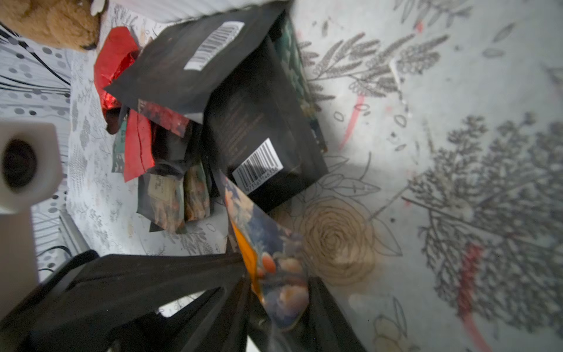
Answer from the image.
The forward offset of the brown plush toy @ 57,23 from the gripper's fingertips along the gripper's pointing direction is 259 millimetres.
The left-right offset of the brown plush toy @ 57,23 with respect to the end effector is 303 millimetres left.
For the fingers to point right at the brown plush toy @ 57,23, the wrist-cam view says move up.
